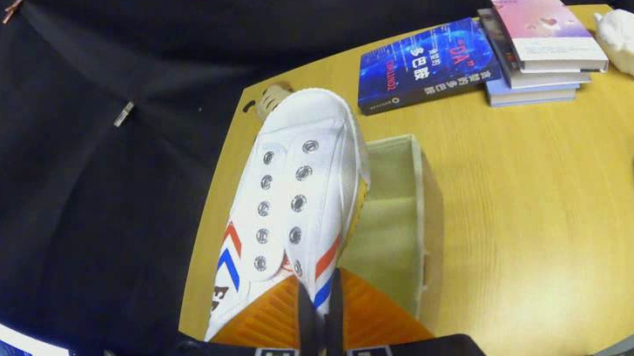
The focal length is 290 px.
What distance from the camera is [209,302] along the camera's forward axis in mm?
521

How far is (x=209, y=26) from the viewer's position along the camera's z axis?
672mm

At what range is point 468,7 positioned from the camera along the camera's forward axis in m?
0.532

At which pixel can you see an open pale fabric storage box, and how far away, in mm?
(397, 218), 385 mm

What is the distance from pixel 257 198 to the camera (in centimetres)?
16.5

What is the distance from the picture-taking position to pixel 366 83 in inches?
20.50

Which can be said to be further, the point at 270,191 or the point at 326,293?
the point at 270,191

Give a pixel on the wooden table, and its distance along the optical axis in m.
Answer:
(542, 218), 0.287 m

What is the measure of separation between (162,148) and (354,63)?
0.837 meters

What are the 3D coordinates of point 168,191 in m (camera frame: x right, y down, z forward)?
(-0.586, 0.068, 1.026)

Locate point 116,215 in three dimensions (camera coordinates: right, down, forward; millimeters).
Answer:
(-714, 167, 833)

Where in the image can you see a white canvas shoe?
(289,198)

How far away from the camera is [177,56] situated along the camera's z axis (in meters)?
0.780

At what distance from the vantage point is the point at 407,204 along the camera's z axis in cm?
38.6

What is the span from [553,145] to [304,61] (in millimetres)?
706

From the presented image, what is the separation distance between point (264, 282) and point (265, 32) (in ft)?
2.536

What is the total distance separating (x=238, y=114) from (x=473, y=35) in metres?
0.687

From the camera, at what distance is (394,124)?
1.625ft

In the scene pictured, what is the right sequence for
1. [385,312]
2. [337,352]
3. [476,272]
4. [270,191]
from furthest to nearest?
1. [476,272]
2. [270,191]
3. [385,312]
4. [337,352]

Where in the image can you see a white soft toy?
[630, 42]

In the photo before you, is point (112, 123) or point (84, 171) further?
point (112, 123)

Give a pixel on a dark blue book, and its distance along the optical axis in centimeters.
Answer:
(425,65), 44.4 centimeters
